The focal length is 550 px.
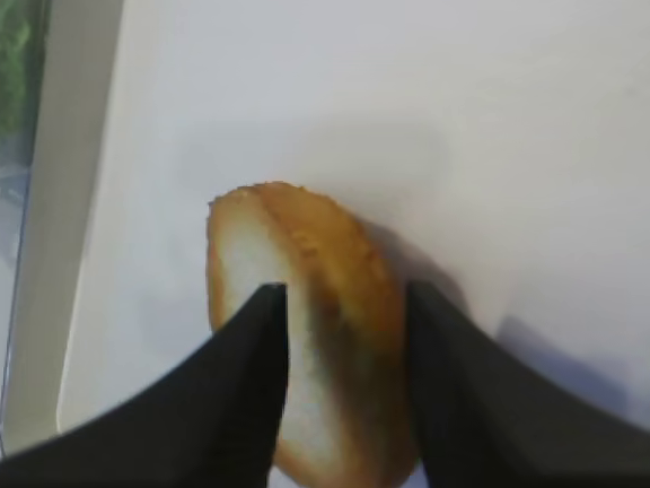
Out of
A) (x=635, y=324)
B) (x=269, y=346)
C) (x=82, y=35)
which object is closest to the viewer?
(x=269, y=346)

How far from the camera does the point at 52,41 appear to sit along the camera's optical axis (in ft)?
0.693

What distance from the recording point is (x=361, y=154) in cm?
17.2

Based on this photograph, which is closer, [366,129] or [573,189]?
[573,189]

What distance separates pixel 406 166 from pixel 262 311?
0.079m

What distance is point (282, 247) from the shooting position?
14.2 cm

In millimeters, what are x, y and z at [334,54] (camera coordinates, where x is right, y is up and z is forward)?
(3, 59, 171)

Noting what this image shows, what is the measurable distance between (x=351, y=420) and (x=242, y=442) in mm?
60

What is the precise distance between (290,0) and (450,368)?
13.7cm

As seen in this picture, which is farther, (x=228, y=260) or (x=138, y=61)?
(x=138, y=61)

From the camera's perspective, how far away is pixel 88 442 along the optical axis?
0.062 meters

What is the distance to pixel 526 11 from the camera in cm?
13.8

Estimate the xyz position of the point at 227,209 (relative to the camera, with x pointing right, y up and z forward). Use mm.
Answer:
(-27, 10, 154)

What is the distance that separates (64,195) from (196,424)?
0.208m

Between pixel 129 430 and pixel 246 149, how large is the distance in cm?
14.4

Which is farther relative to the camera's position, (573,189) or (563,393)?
(573,189)

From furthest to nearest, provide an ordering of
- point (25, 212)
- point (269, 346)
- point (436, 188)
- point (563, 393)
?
point (25, 212) → point (436, 188) → point (269, 346) → point (563, 393)

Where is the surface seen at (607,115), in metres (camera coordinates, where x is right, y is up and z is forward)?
(0.069, 0.031, 0.132)

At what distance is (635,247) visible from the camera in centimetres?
13.4

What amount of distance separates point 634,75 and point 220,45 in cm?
13.3

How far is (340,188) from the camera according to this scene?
7.03 inches

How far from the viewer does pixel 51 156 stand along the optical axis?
0.233 m

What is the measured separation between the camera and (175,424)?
6.7cm
